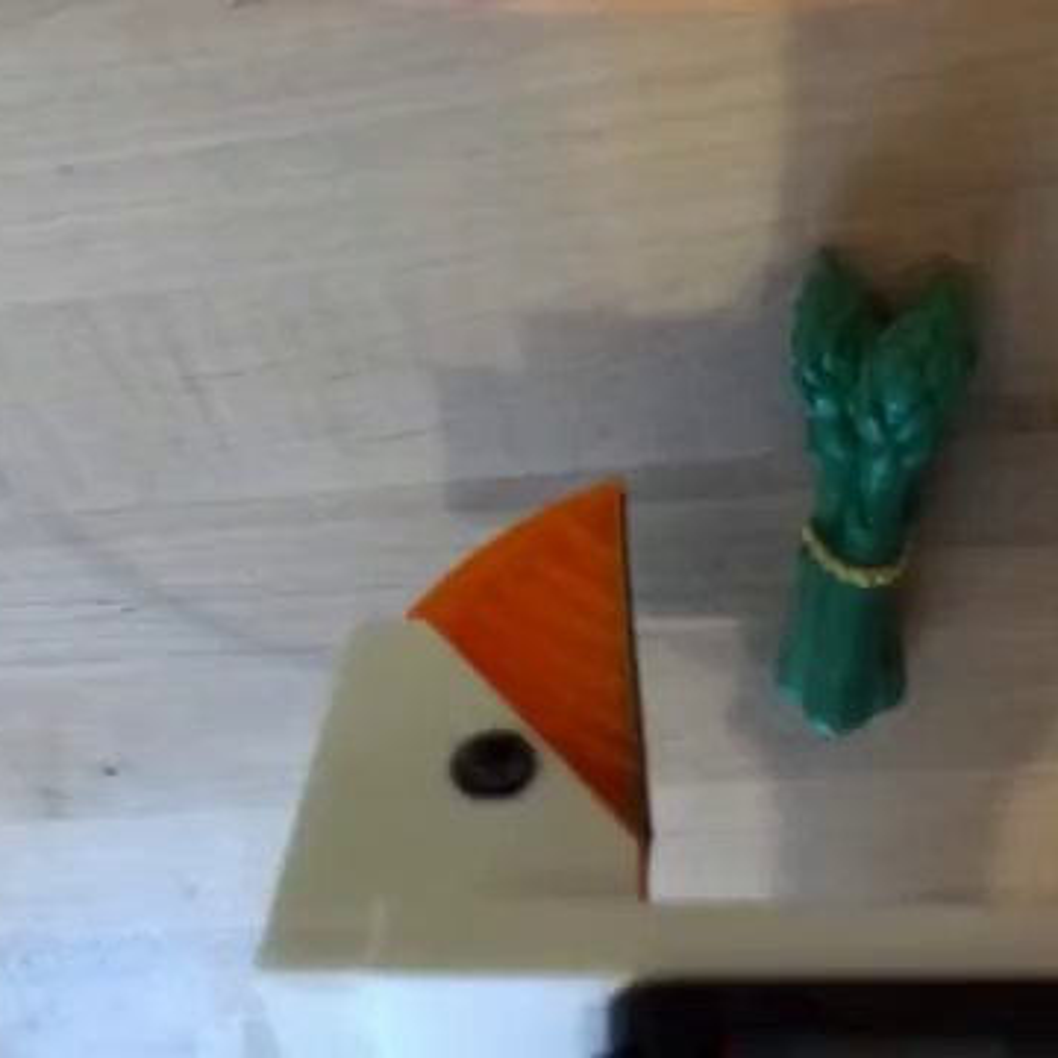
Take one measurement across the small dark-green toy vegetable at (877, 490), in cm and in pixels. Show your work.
True size ≈ 8.4 cm
Opposite edges: (867, 722), (886, 300)
Apparent size = √((886 − 867)² + (722 − 300)²) = 422 px
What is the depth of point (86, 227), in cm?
19.4
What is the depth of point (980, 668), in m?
0.24
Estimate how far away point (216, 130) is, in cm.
18.6
